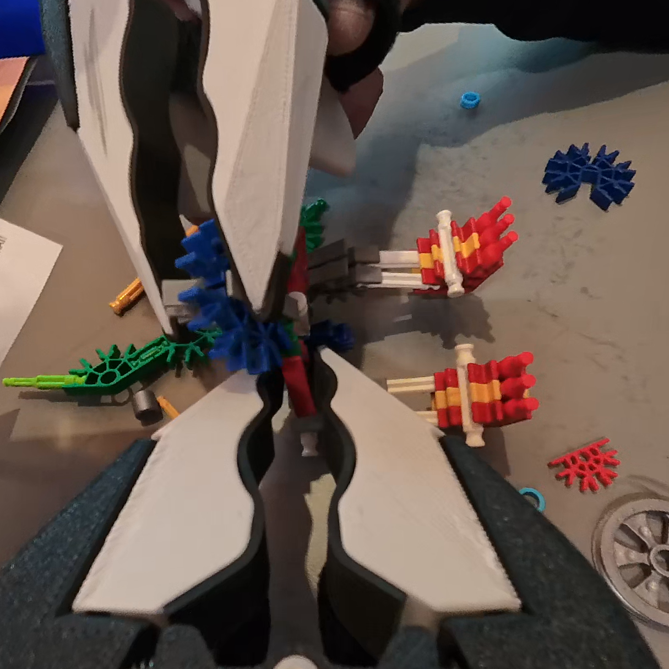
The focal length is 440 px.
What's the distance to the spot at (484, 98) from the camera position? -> about 27.1 centimeters
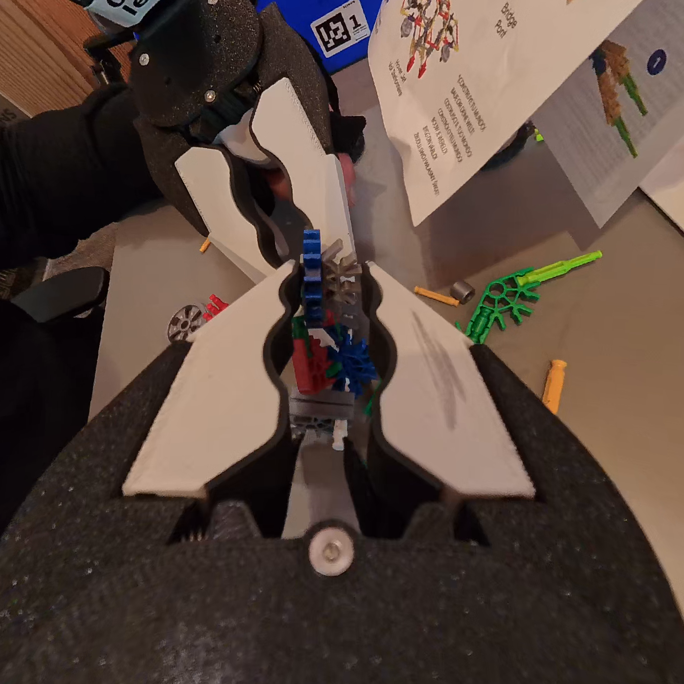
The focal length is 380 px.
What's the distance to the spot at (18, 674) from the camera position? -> about 4.4 centimeters
